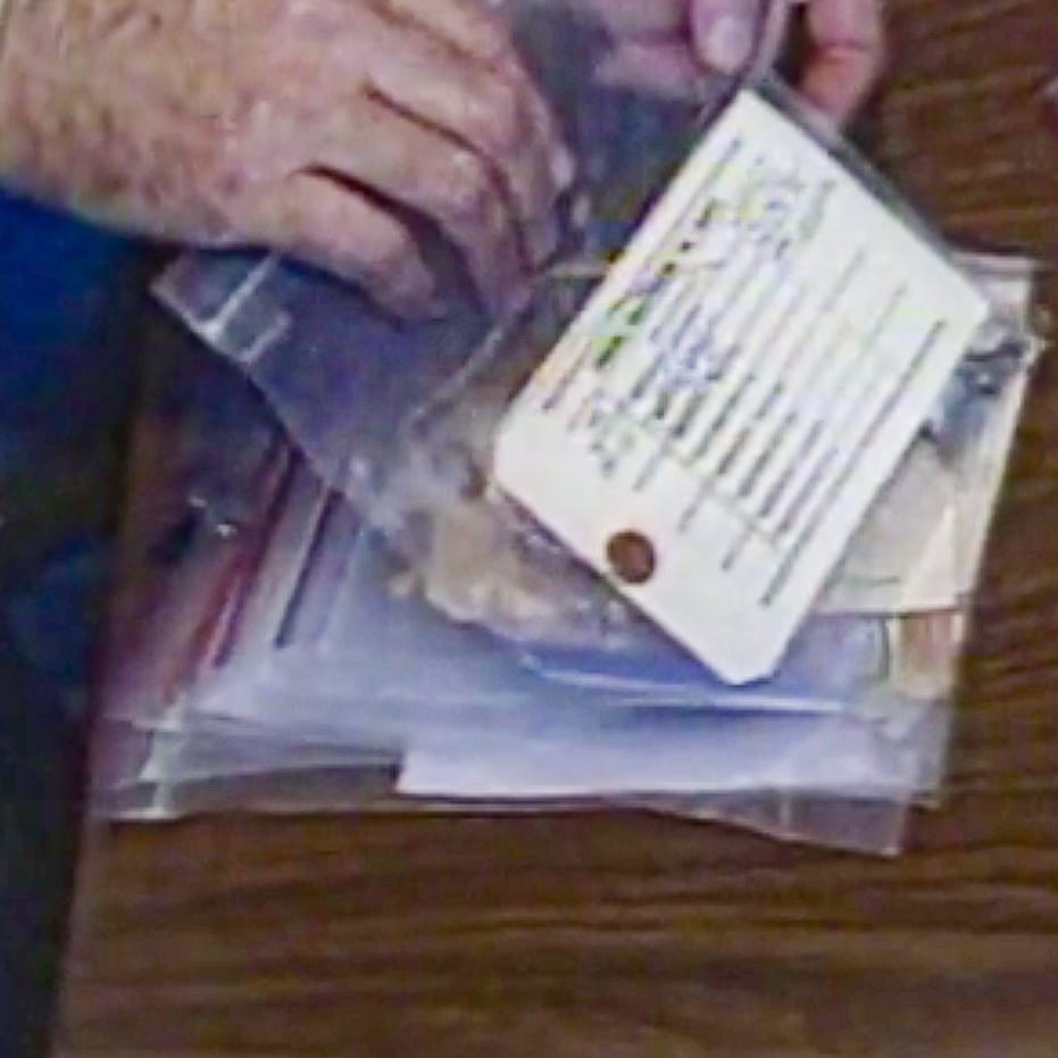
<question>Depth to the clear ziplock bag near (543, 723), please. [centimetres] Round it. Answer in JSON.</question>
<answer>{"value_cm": 138}</answer>
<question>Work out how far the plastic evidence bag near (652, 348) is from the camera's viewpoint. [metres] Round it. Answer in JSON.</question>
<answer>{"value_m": 1.40}</answer>
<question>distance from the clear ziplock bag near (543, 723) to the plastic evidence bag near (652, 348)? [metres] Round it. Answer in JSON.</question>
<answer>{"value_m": 0.10}</answer>
